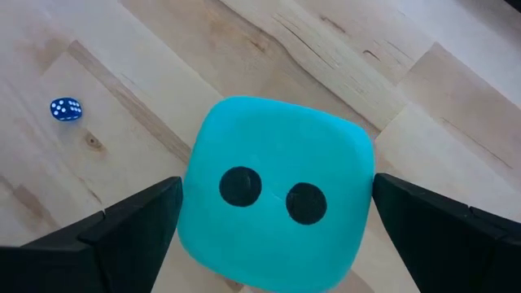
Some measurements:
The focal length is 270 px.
[request] Distance and direction, both horizontal and vertical, from the gripper's aim to the teal die at (281,171)?
[reply] Left 1 millimeter / up 6 millimeters
